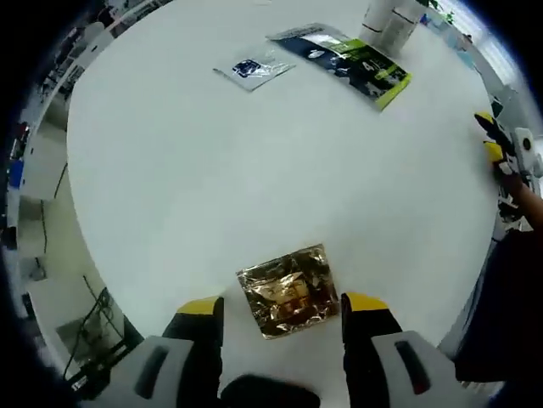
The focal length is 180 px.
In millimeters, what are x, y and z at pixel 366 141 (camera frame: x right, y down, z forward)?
(71, -60, 126)

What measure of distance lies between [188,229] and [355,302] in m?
0.119

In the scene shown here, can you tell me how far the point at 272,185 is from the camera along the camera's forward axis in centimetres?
12.1

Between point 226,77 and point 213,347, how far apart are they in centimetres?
20.1

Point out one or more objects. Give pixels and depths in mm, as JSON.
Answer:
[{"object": "gold foil sachet", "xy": [286, 291], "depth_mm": 115}]

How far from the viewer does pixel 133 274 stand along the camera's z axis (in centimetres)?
11.3

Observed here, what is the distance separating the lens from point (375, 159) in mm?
125

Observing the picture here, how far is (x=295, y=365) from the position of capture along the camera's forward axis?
0.111 m

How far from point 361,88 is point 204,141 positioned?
5.97 inches

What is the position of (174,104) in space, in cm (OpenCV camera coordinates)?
(-9.9, -10.4, 12.4)

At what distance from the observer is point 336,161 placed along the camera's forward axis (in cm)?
12.3

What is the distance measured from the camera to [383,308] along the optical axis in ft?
0.252

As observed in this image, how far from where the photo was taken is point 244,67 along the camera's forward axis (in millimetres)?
128

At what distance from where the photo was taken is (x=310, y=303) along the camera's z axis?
115 mm
